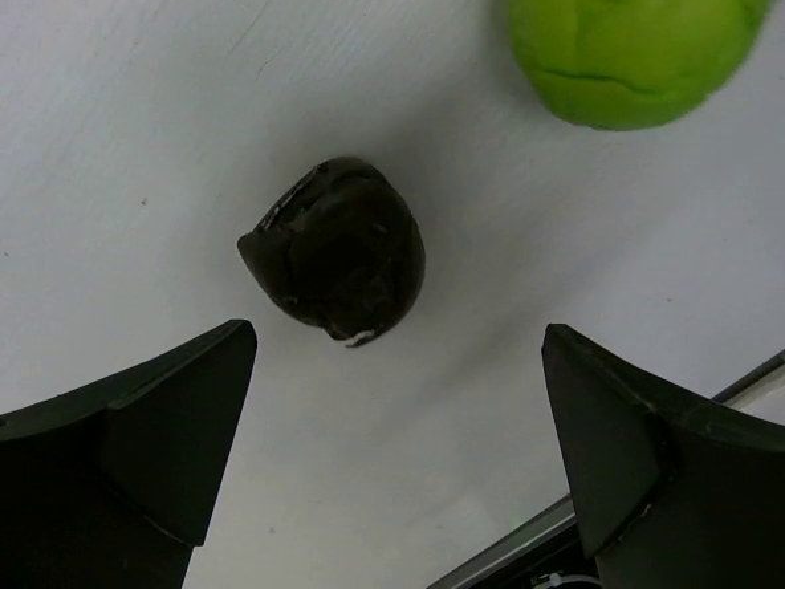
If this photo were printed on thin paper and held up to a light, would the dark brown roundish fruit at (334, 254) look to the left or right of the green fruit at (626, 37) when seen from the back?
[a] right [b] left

a

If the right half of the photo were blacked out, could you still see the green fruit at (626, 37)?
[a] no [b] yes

a

